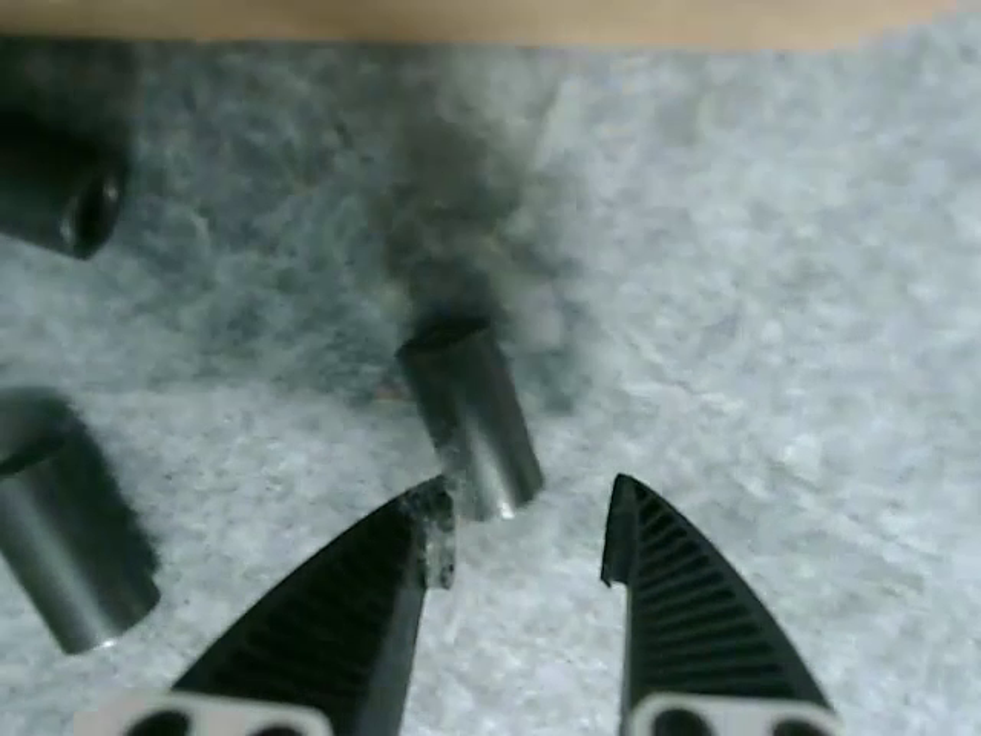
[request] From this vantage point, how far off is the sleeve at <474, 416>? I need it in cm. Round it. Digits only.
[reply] 12
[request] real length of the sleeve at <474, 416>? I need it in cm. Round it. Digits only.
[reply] 4
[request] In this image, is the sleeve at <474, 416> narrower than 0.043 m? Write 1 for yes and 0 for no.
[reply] 1
